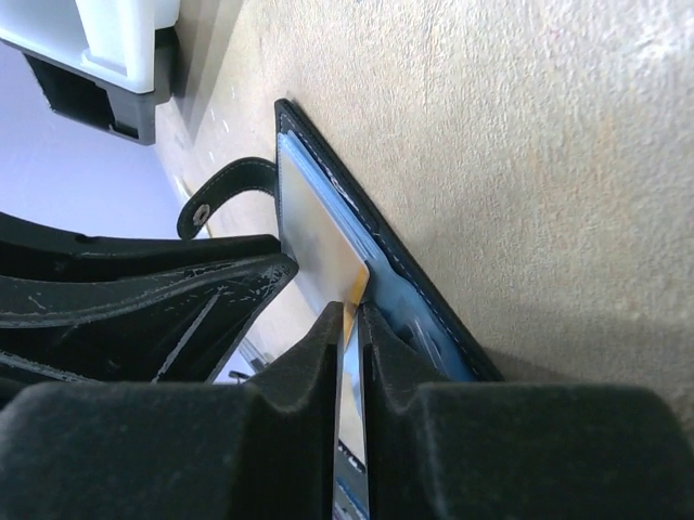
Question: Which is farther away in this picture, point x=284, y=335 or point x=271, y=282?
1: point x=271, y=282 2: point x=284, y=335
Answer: 2

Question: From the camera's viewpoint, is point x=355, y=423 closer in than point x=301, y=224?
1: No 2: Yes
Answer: 1

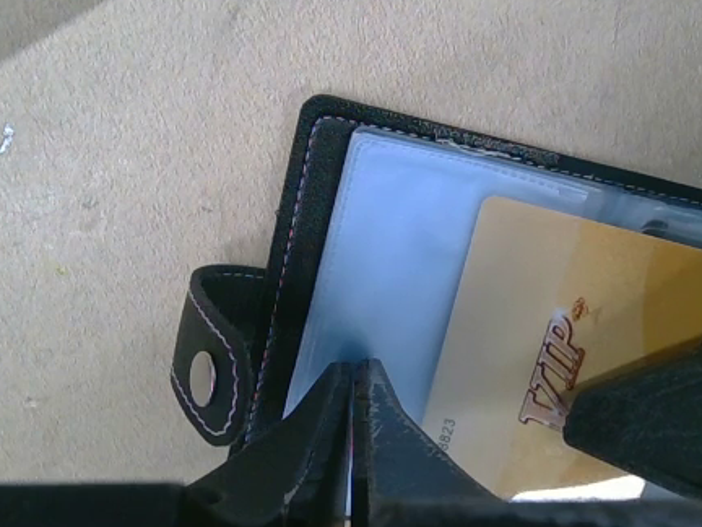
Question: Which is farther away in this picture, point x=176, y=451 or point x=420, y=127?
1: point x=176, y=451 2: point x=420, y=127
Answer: 1

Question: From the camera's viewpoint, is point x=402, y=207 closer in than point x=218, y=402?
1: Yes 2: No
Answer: 2

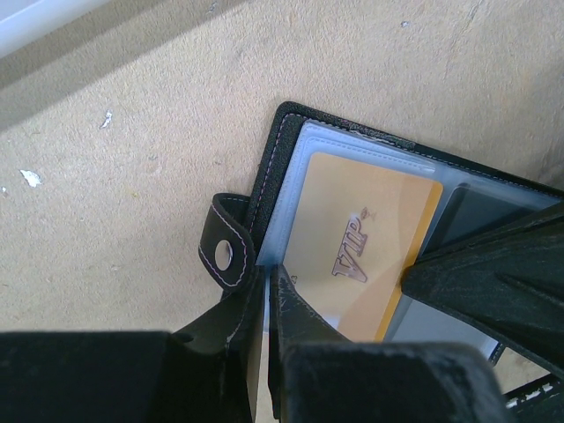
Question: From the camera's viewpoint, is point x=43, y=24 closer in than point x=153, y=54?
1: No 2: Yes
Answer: 2

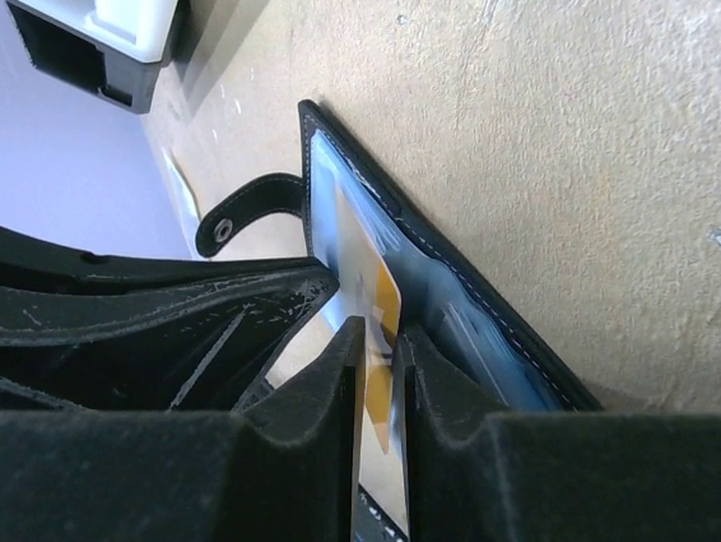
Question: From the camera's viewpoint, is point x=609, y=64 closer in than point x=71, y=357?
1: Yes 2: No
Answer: 1

